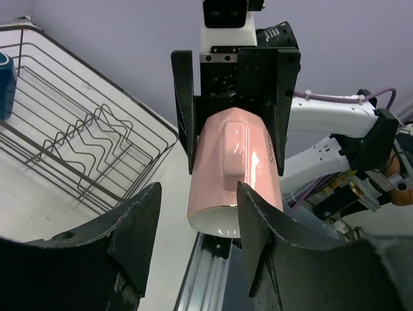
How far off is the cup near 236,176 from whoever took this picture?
The depth of the cup near 236,176 is 19.0 centimeters.
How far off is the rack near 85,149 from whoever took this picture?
The depth of the rack near 85,149 is 55.1 centimeters.
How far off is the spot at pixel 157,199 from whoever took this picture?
The depth of the spot at pixel 157,199 is 13.5 centimeters.
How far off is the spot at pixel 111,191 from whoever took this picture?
The depth of the spot at pixel 111,191 is 52.1 centimeters.
